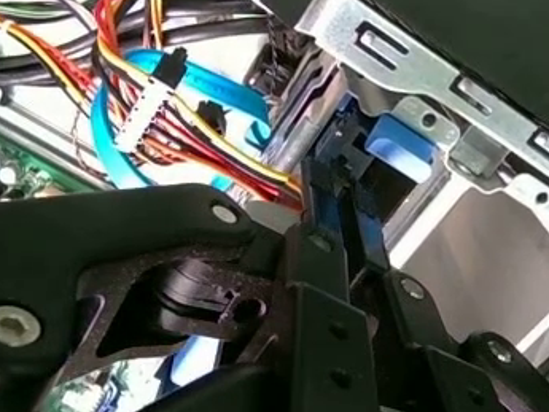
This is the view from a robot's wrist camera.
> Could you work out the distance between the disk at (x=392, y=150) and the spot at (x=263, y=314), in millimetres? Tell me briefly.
Roughly 55 millimeters.
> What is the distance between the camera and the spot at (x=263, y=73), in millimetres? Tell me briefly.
267 millimeters or so.
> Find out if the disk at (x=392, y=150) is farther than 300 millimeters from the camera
no
